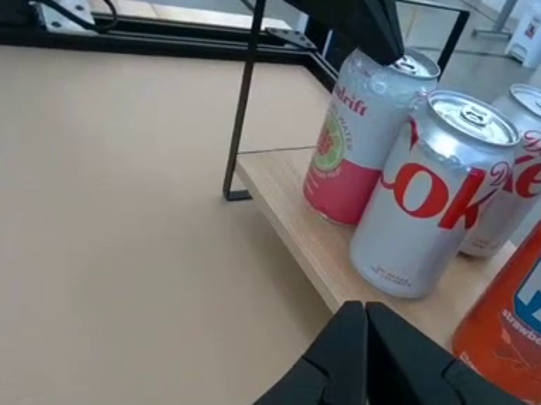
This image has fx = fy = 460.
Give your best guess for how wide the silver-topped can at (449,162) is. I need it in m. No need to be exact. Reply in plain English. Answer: The breadth of the silver-topped can at (449,162) is about 0.06m.
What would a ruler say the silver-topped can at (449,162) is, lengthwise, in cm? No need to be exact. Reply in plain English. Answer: The longest measurement of the silver-topped can at (449,162) is around 13cm.
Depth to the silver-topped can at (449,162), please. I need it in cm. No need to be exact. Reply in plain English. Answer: The z-distance from the camera to the silver-topped can at (449,162) is 24cm.
